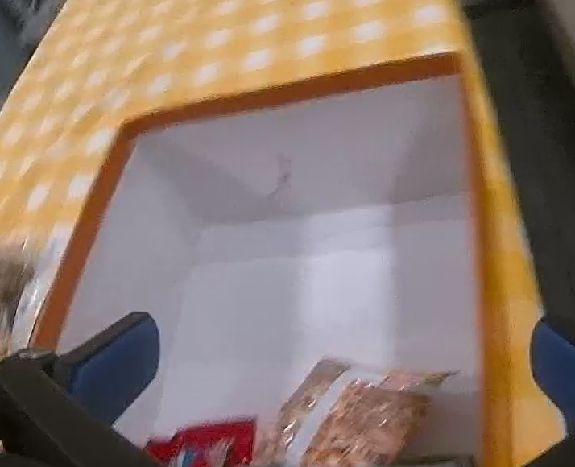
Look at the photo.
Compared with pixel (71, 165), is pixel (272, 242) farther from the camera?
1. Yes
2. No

2

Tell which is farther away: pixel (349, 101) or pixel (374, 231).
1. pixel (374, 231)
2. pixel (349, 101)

1

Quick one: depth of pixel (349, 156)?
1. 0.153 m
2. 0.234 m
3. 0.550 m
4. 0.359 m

4

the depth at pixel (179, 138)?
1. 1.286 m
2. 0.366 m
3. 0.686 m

2

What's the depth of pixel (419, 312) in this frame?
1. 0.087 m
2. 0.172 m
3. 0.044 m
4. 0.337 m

4

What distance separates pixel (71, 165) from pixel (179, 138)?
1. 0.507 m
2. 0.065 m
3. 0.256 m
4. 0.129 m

3

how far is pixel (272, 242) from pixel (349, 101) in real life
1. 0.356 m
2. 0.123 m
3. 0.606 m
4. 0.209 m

2

